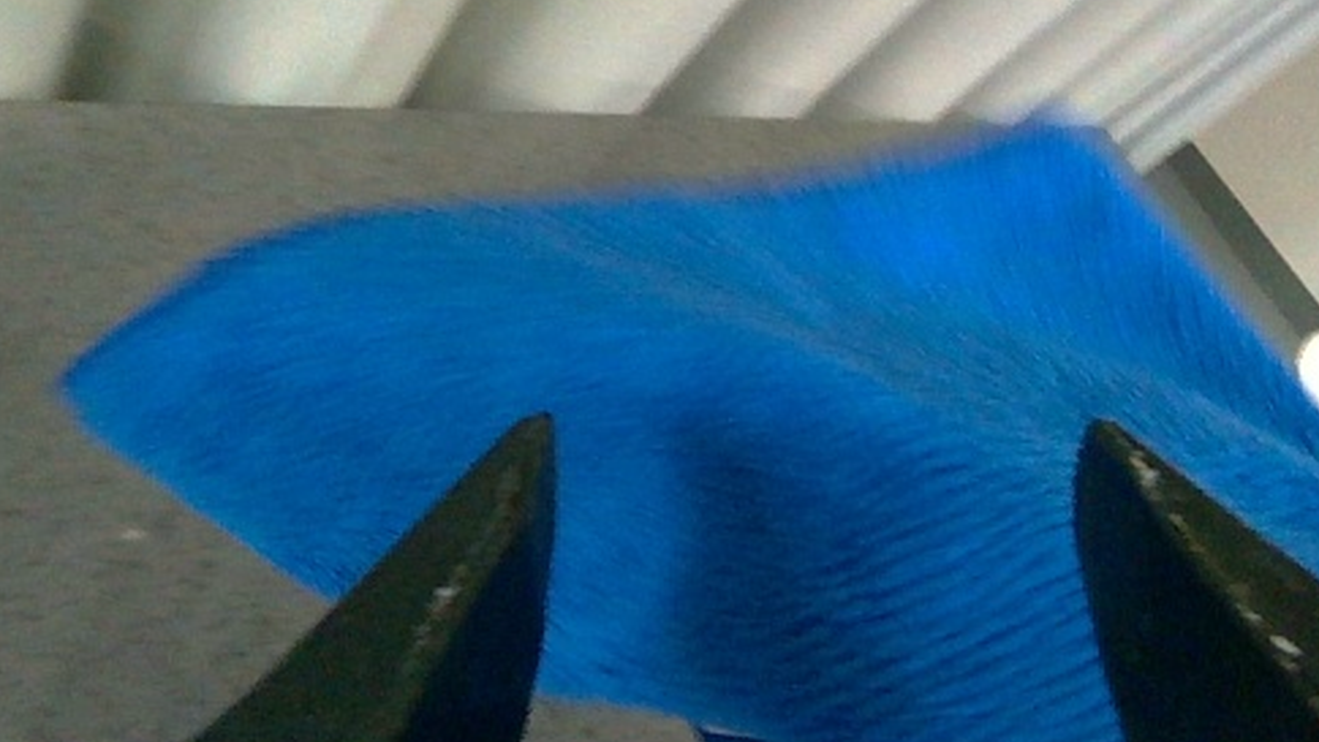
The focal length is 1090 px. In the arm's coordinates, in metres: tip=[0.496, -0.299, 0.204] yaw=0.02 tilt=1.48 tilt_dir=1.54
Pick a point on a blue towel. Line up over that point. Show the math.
Blue towel: pixel (765, 528)
Where the gripper would land: (609, 655)
Gap right in the image ≈ 0.011 m
Gap up in the image ≈ 0.013 m
Image right, in the arm's axes = (cos(yaw), sin(yaw)) = (cos(0.02), sin(0.02)) = (1.000, 0.020)
Image up, in the arm's axes = (-sin(yaw), cos(yaw)) = (-0.020, 1.000)
Move = gap right × image right + gap up × image up = 0.011 × (1.000, 0.020) + 0.013 × (-0.020, 1.000) = (0.011, 0.013) m
New position = tip + move = (0.496, -0.299) + (0.011, 0.013) = (0.507, -0.286) m
Length of the move = √(0.011² + 0.013²) = 0.017 m
Already lined up (within 0.02 m)? 0.017 < 0.02, so yes
